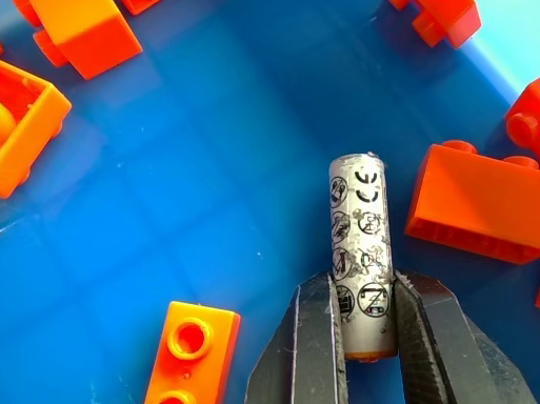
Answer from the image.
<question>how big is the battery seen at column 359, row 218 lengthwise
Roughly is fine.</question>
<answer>Around 5 cm, longest side.</answer>
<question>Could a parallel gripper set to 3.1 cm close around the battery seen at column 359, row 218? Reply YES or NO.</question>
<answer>YES.</answer>
